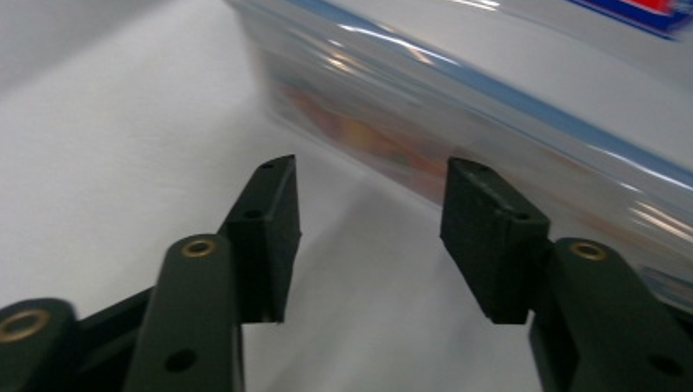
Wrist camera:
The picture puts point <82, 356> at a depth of 61 mm.
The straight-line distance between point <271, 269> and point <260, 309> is 10 mm.
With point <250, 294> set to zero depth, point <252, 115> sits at 74 mm.
